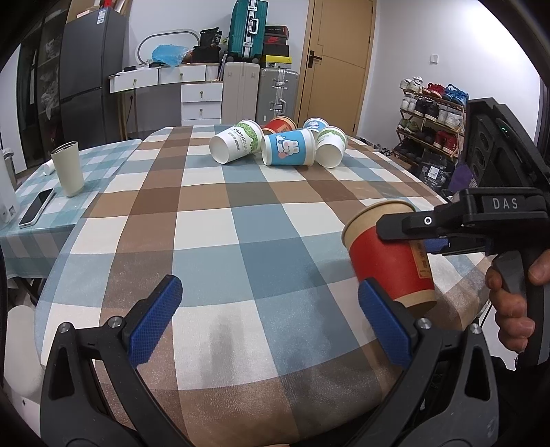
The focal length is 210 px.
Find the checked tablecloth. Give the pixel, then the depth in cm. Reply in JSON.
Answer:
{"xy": [213, 241], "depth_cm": 20.5}

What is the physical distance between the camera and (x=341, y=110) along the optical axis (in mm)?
2376

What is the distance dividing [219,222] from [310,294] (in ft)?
0.411

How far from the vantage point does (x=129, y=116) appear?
164.0 centimetres

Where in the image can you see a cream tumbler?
(69, 169)

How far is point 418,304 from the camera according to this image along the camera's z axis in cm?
10.1

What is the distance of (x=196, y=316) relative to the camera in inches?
5.39

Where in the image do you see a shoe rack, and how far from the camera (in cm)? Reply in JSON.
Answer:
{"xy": [433, 117], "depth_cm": 124.2}

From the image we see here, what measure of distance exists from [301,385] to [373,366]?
5.7cm

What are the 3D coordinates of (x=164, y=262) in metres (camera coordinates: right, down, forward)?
(-0.096, 0.042, 0.173)

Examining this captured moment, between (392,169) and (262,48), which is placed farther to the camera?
(262,48)

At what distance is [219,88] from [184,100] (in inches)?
11.95

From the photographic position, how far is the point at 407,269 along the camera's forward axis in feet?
0.379

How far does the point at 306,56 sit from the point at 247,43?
2.939 ft

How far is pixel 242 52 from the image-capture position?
4.465 feet

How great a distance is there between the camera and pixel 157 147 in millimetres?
420

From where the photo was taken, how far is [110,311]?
12.1 cm

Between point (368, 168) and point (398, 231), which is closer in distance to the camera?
point (398, 231)

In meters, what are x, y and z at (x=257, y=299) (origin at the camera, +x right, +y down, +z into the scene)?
(-0.009, 0.066, 0.158)

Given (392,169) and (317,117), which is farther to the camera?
(317,117)
